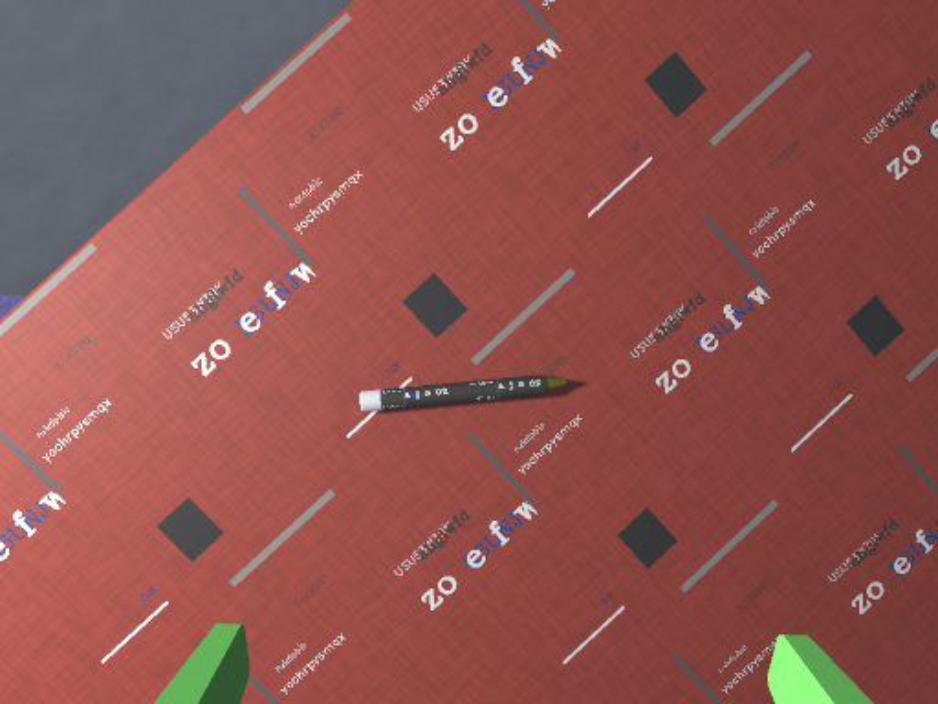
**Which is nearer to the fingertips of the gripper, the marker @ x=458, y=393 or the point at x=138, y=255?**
the marker @ x=458, y=393

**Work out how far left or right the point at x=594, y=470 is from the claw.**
2.9 in right

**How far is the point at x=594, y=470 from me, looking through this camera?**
16.6 in

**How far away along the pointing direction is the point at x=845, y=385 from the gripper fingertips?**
11.9 in

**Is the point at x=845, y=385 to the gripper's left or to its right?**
right

